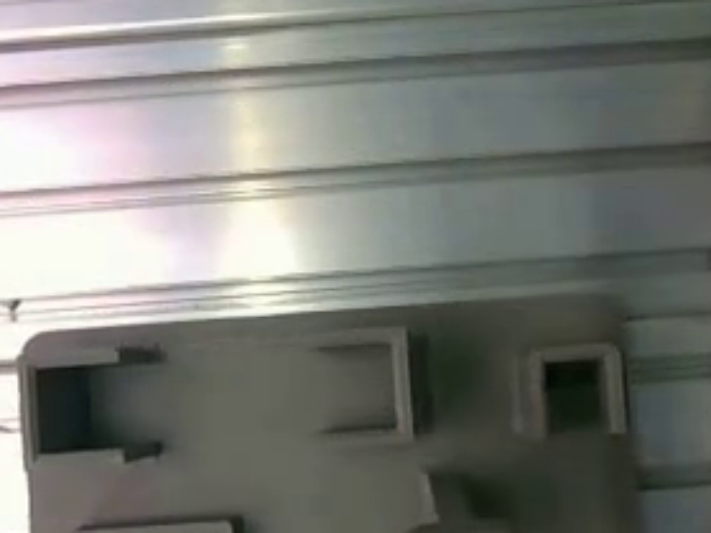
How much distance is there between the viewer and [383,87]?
1.245 feet

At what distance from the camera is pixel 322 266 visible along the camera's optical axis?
375 mm

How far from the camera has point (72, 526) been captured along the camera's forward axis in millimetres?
364

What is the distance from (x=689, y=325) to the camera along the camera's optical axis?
36.3cm

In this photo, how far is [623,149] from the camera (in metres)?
0.371

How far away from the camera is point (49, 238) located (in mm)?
383

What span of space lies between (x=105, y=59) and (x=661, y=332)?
229 mm

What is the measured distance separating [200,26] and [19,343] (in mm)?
134

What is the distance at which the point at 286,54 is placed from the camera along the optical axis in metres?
0.383

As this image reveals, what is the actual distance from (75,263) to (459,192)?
0.144 m

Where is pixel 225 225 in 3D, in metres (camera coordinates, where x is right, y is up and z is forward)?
(-0.047, 0.015, 0.379)

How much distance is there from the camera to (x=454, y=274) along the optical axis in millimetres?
371

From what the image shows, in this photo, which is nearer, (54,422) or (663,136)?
(54,422)

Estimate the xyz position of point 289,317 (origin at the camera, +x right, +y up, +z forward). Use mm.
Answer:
(-23, -19, 368)

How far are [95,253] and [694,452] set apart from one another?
23.2 centimetres

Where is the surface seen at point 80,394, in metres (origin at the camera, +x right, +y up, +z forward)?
(-0.096, -0.045, 0.365)

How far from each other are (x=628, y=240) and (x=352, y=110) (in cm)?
11.3

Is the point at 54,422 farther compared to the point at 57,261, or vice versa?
the point at 57,261

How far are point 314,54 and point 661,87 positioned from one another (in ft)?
0.426

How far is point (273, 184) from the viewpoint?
37.9 cm
